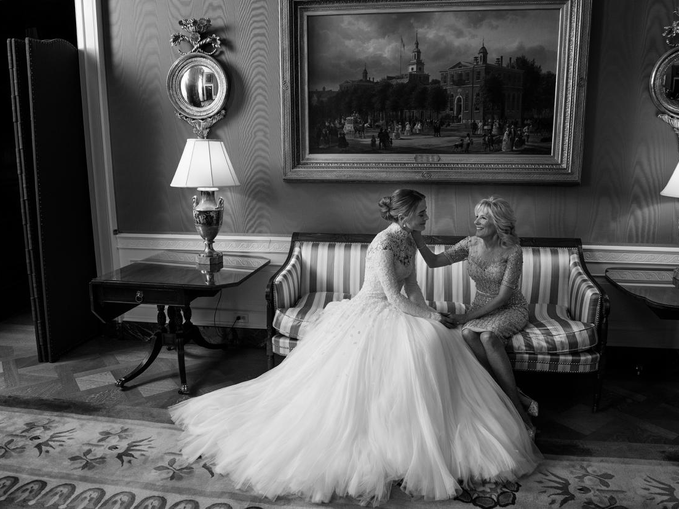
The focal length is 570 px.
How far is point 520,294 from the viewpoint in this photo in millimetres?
3402

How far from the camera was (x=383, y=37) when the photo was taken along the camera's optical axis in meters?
3.91

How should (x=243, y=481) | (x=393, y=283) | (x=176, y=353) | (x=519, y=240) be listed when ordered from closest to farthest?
(x=243, y=481) < (x=393, y=283) < (x=519, y=240) < (x=176, y=353)

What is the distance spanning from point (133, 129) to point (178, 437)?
2438mm

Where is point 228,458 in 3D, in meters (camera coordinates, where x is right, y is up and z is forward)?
(-0.52, -0.95, 2.66)

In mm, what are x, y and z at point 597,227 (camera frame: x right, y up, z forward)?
(1812, 192, 3938)

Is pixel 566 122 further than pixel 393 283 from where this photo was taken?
Yes

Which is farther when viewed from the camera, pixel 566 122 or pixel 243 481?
pixel 566 122

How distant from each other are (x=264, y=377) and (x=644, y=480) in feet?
6.50

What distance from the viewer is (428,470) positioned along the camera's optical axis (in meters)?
2.49

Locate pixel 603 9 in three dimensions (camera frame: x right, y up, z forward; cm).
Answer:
(173, 161, 368)

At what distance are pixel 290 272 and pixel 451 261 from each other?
3.59ft

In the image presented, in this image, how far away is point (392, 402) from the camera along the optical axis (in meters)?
2.66

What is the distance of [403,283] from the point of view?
3.18 metres

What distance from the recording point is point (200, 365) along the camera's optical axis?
4.14 m

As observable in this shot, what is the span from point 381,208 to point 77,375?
2.43m

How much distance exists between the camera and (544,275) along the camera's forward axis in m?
3.83

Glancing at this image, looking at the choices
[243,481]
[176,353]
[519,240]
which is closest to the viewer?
[243,481]

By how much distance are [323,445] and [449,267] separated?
1.79 m

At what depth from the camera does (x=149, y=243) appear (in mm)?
4510

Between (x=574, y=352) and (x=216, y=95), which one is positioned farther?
(x=216, y=95)

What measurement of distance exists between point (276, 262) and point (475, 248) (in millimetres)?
1628

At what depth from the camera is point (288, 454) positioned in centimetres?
255
